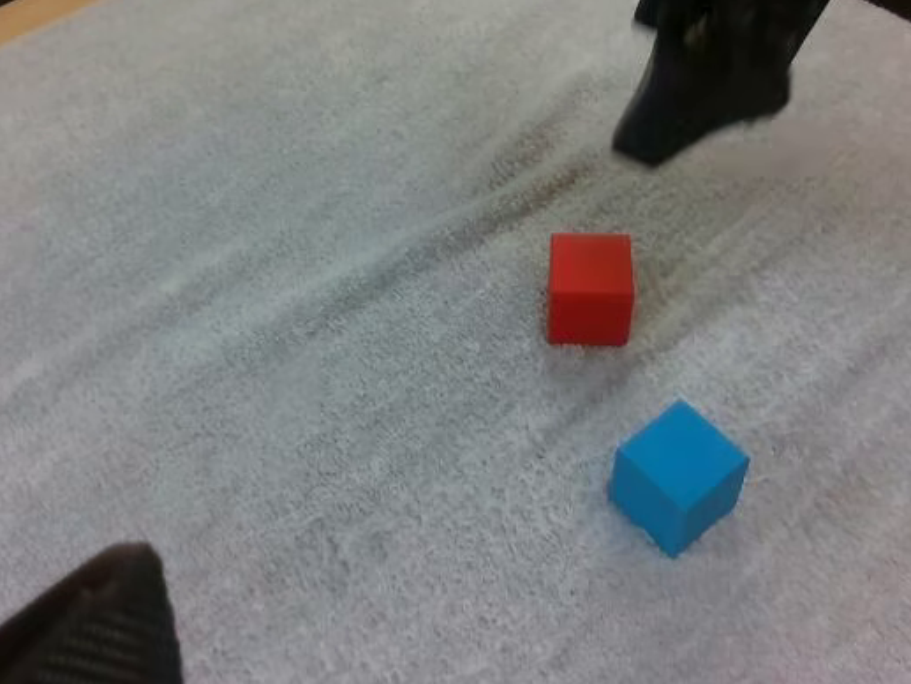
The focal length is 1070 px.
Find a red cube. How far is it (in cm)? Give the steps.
Pixel: (591, 288)
Opposite edges: (591, 233), (591, 346)
Apparent span = 346 − 233 = 113 px
Real span ≈ 5.8 cm
Depth = focal length × real span / apparent span = 1070 × 5.8 / 113 = 54.9 cm
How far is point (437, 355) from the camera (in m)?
0.552
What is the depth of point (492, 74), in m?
0.729
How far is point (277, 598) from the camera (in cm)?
45.6
